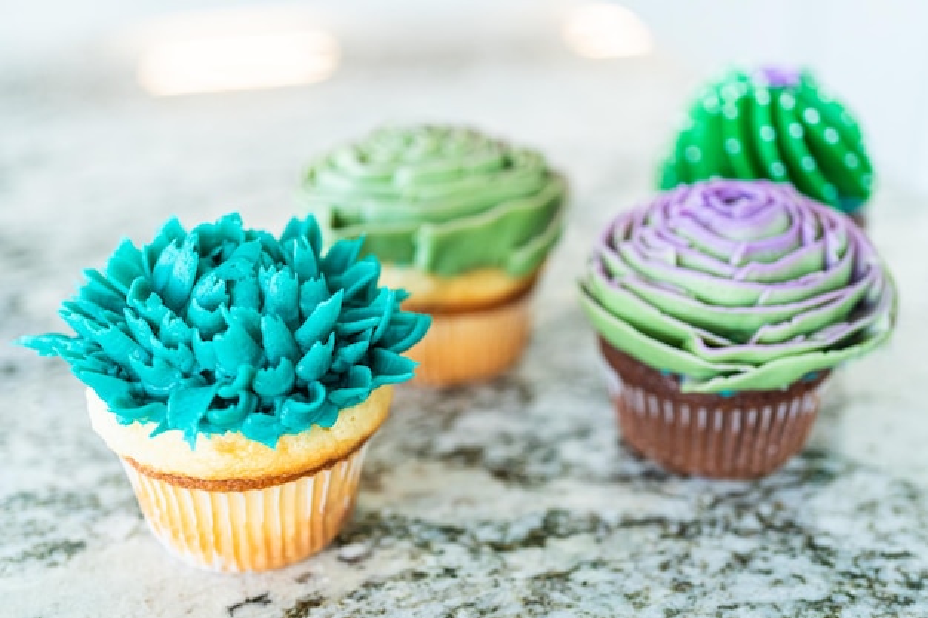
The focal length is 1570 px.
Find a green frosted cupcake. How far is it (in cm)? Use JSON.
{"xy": [446, 234], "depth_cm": 47.1}
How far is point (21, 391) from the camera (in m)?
0.500
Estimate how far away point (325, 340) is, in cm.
39.3
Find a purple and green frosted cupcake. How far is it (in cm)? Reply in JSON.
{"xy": [730, 319], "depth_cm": 42.1}
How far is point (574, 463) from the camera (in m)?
0.465
